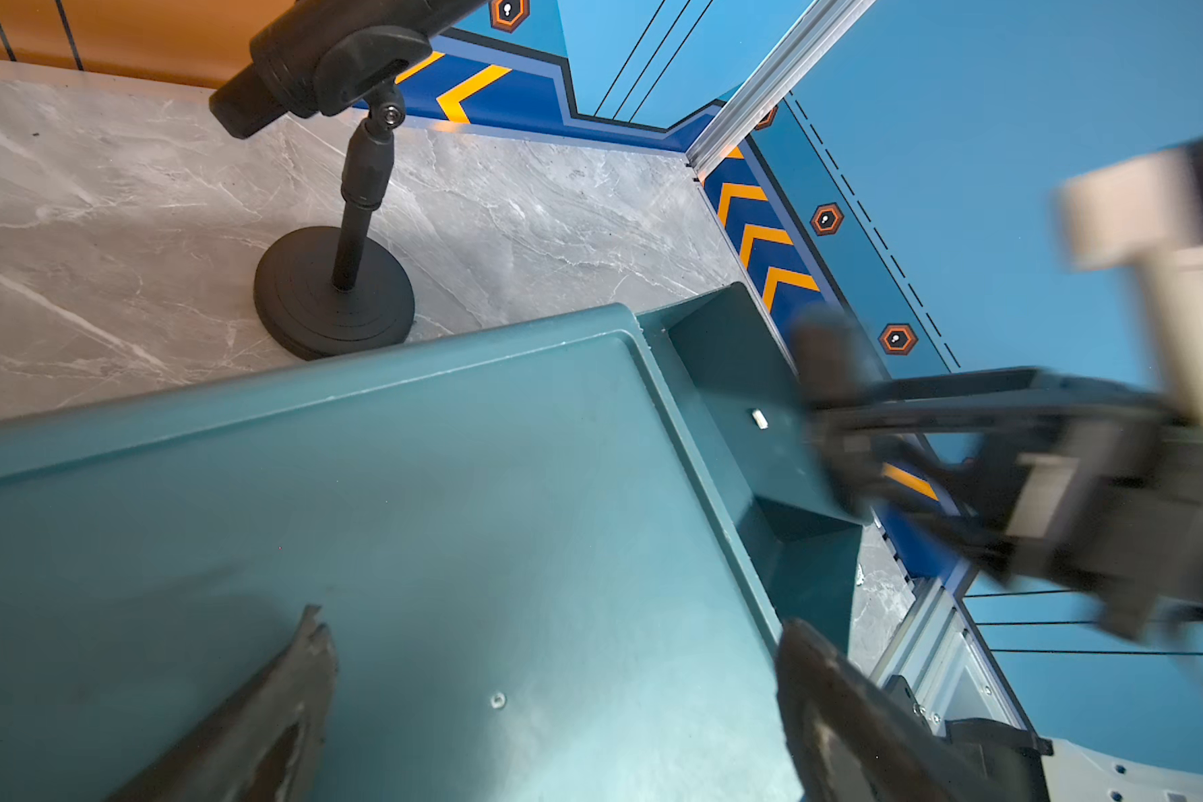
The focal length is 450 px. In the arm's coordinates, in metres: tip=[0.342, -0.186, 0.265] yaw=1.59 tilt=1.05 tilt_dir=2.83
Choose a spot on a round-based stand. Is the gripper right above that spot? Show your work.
Round-based stand: at (320, 320)
Going straight down, the gripper lands at: (507, 647)
Offset right in the image ≈ -0.072 m
Offset up in the image ≈ 0.201 m
Image right, in the arm's axes = (cos(yaw), sin(yaw)) = (cos(1.59), sin(1.59)) = (-0.019, 1.000)
Image up, in the arm's axes = (-sin(yaw), cos(yaw)) = (-1.000, -0.019)
Move = offset right · image right + offset up · image up = -0.072 · (-0.019, 1.000) + 0.201 · (-1.000, -0.019) = (-0.200, -0.076) m
Target = tip + move = (0.342, -0.186) + (-0.200, -0.076) = (0.142, -0.262) m
Distance to move = √((-0.200)² + (-0.076)²) = 0.214 m
Lined up (within 0.02 m)? 0.214 ≥ 0.02, so no
